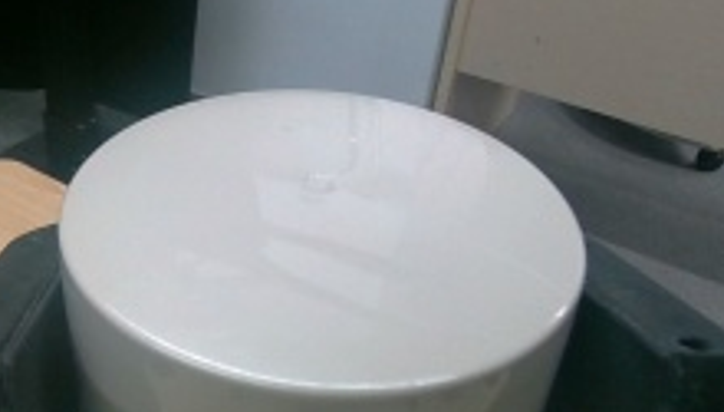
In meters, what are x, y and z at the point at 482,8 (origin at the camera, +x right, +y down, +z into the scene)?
(0.212, -0.361, 1.376)

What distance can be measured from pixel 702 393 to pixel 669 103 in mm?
1348

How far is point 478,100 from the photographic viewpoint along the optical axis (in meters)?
1.715

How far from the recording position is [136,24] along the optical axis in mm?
1478

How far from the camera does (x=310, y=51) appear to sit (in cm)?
156.5

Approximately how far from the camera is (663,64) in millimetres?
1291

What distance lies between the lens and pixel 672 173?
1939 millimetres

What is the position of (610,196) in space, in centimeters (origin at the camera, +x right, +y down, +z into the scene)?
(57.1, -2.2, 181.2)

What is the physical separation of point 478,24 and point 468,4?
4.1cm

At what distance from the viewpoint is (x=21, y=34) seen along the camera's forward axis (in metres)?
1.554

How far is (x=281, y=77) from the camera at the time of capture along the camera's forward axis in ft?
5.376

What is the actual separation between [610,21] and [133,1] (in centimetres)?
90.4

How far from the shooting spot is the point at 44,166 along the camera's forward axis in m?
1.603

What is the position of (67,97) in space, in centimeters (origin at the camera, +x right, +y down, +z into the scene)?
(-63.3, -23.6, 146.6)

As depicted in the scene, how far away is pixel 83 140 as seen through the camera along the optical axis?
5.067 ft
